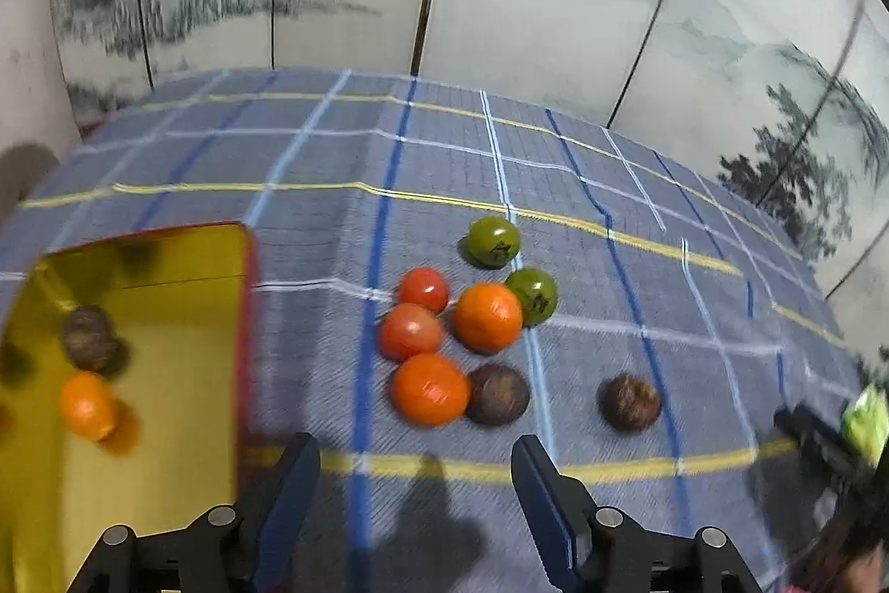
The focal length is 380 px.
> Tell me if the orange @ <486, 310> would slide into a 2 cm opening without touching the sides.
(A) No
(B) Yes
A
